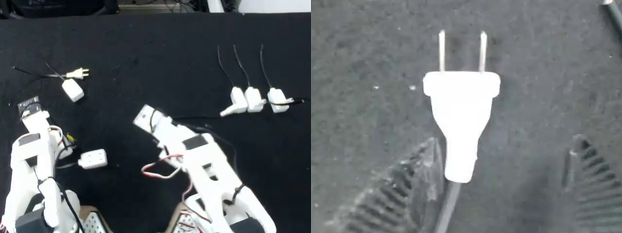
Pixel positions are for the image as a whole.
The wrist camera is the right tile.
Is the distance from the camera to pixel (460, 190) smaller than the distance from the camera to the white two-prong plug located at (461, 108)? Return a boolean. false
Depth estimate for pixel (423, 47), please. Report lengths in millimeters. Roughly 125mm.
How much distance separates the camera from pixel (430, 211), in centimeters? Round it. 14cm from the camera.
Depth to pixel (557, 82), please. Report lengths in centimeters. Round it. Approximately 13cm.
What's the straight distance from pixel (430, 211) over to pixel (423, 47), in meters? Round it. Roughly 0.06m in a straight line.
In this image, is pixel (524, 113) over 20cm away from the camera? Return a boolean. false
